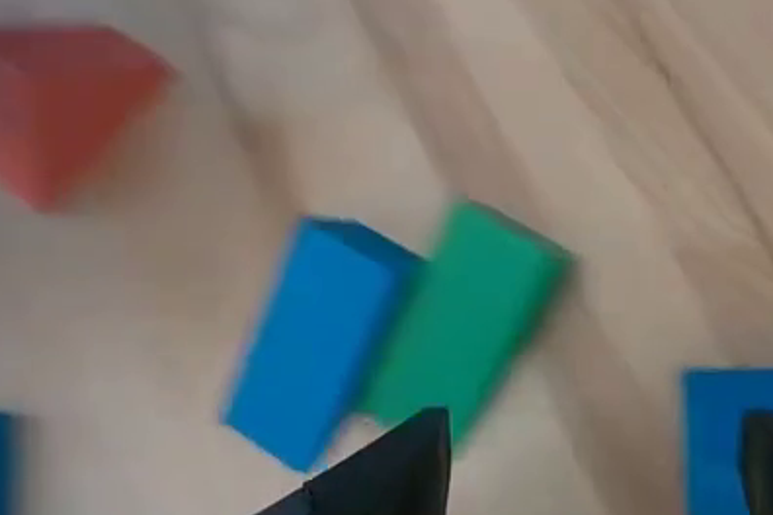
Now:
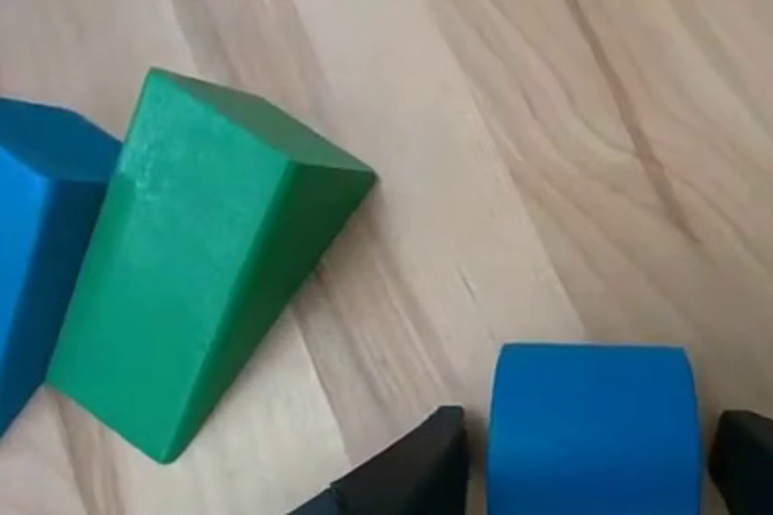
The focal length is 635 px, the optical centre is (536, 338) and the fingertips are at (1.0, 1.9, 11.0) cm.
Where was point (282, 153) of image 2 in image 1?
[538, 251]
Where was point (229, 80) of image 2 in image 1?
[465, 196]
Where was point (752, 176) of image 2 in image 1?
out of view
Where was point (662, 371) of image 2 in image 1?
out of view
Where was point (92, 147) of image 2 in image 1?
[395, 248]
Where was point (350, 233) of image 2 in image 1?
[560, 296]
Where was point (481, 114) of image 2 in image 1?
[646, 213]
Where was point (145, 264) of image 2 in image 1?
[443, 325]
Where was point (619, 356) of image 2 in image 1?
[765, 374]
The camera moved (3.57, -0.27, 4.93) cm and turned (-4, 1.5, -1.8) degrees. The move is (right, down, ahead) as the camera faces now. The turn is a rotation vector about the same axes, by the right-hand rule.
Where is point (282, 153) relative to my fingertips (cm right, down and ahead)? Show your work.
Match in image 1: (538, 251)
Lens distortion: small
Corrected for the turn = (538, 251) rotated by (4, -1.5, 1.8) degrees = (525, 205)
Disparity in x = 525 - 282 = 243 px
Pixels from centre = 525 - 536 = -11 px
Depth = (focal length * move right - pixels from centre * move ahead) / disparity = (635 * 3.57 - (-11) * 4.93) / 243 = (2266.95 - (-54.23)) / 243 = 2321.18 / 243 = 9.6 cm
Right of the camera = (x - centre x) * depth / focal length = (282 - 536) * 9.6 / 635 = -3.8 cm
Down from the camera = (y - centre y) * depth / focal length = (153 - 338) * 9.6 / 635 = -2.8 cm
Offset = (right, down, depth) - fingertips = (-3.8, -2.8, 9.6) - (1.0, 1.9, 11.0) = (-4.8, -4.7, -1.4) cm
Is that point where the fingertips would close? no
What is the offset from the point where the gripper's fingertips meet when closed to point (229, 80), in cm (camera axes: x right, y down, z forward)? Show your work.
Match in image 1: (465, 196)
Lens distortion: small
Corrected for the turn = (465, 196) rotated by (4, -1.5, 1.8) degrees = (452, 146)
Disparity in x = 452 - 229 = 223 px
Pixels from centre = 452 - 536 = -84 px
Depth = (focal length * move right - pixels from centre * move ahead) / disparity = (635 * 3.57 - (-84) * 4.93) / 223 = (2266.95 - (-414.12)) / 223 = 2681.07 / 223 = 12.0 cm
Right of the camera = (x - centre x) * depth / focal length = (229 - 536) * 12.0 / 635 = -5.8 cm
Down from the camera = (y - centre y) * depth / focal length = (80 - 338) * 12.0 / 635 = -4.9 cm
Offset = (right, down, depth) - fingertips = (-5.8, -4.9, 12.0) - (1.0, 1.9, 11.0) = (-6.8, -6.8, 1.0) cm
Is that point where the fingertips would close? no
